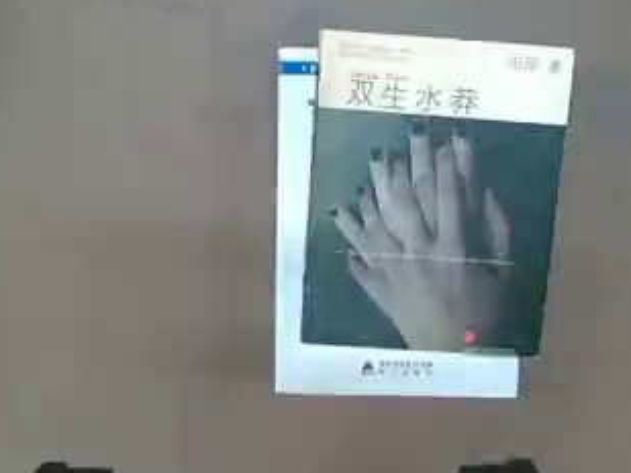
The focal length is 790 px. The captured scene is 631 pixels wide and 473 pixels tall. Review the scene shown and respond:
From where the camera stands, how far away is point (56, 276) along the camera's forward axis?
23.45 inches

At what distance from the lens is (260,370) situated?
605 mm

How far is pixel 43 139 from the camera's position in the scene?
0.58 metres

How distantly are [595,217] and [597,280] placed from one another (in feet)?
0.16

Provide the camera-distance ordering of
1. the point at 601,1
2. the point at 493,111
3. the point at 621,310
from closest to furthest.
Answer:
1. the point at 493,111
2. the point at 601,1
3. the point at 621,310

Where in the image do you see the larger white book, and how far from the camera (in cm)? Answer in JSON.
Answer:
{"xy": [397, 374], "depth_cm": 55.6}

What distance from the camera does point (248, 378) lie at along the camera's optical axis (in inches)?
23.86

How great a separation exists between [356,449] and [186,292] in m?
0.18

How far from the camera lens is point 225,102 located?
57.3 centimetres

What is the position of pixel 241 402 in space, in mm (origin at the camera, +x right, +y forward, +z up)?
(-56, 609, -128)

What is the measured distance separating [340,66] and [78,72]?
195 mm

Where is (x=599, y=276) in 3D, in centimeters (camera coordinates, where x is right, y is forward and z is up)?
(21.4, 58.9, -3.0)

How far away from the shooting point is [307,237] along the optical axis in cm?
53.6

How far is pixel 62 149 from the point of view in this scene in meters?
0.58

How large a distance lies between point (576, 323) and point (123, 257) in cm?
34.5

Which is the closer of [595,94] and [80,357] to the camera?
[595,94]

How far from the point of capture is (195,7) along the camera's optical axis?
0.56 metres

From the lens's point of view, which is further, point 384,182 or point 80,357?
point 80,357
